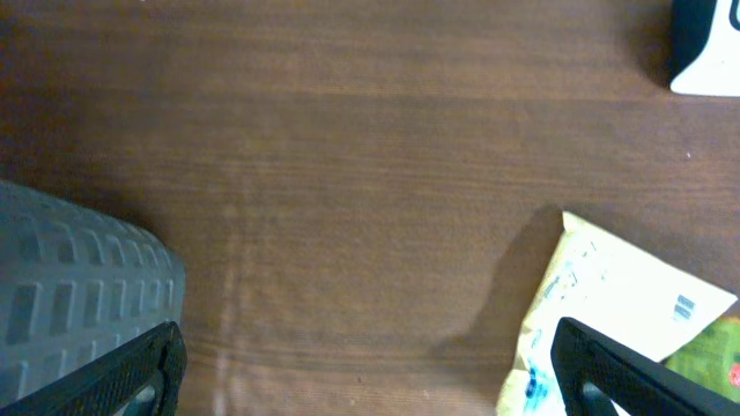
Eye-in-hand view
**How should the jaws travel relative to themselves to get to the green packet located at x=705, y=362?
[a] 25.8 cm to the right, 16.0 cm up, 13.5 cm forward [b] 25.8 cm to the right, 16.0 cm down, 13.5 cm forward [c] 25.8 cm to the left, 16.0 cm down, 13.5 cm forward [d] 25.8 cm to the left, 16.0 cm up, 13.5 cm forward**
[b]

